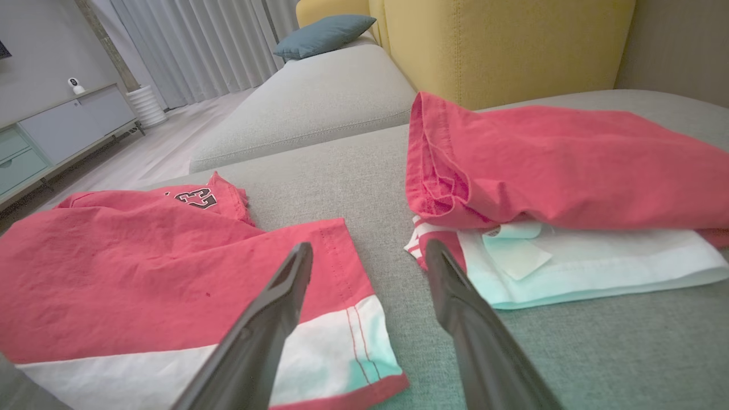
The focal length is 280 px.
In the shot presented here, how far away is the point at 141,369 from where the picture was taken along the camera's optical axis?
134mm

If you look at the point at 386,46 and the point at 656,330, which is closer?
the point at 656,330

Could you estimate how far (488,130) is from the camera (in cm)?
18.1

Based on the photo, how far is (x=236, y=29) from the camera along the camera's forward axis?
3088 mm

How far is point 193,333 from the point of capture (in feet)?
0.496

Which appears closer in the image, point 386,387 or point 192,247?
point 386,387

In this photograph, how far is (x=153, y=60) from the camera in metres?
3.225

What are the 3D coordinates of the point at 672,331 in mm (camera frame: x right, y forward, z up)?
(143, 123, -48)

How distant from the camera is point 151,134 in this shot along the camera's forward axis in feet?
8.615

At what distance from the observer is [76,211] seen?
7.99 inches

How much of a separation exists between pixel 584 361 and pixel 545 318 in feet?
0.078

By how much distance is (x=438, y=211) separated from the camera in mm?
167

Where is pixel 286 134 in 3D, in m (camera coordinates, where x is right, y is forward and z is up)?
(-0.161, 0.578, 0.193)

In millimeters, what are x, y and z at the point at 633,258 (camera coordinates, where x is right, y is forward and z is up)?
(141, 142, -16)

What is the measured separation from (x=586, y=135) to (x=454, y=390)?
18.8cm

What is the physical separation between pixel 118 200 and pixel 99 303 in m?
0.102

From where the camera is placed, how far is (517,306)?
5.64 inches

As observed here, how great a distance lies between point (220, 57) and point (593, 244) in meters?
4.130

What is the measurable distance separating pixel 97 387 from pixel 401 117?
1.860 feet

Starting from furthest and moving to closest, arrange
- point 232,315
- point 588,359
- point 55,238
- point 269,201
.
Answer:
point 269,201 → point 55,238 → point 232,315 → point 588,359

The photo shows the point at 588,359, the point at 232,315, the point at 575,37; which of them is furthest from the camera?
the point at 575,37

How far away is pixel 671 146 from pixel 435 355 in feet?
0.654

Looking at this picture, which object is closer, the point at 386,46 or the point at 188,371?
the point at 188,371
